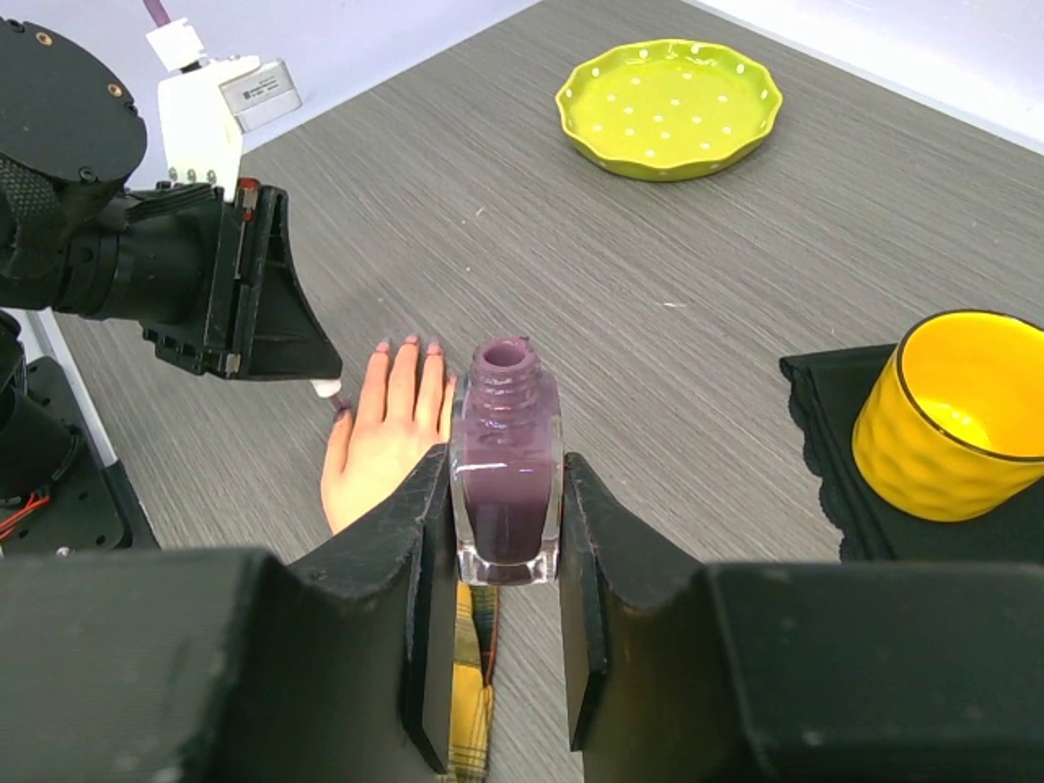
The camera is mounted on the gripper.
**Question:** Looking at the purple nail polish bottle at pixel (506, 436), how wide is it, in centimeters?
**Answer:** 2.0cm.

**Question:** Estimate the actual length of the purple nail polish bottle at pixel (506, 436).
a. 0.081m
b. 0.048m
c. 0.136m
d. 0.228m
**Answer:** b. 0.048m

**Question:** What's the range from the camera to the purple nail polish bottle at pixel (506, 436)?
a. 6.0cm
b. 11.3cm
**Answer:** b. 11.3cm

